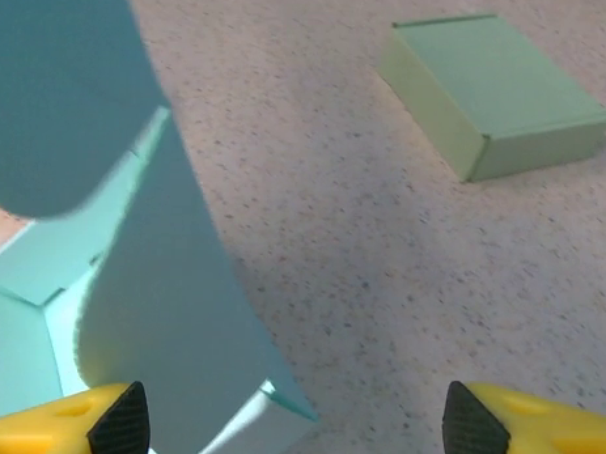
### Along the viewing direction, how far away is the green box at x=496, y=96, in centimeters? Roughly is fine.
37 cm

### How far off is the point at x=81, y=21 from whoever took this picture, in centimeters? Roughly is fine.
6 cm

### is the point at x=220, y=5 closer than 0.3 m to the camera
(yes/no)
no

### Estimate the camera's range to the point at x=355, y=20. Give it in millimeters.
507 mm

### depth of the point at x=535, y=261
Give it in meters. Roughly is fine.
0.32 m

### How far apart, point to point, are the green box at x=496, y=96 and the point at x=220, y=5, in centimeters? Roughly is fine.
29 cm

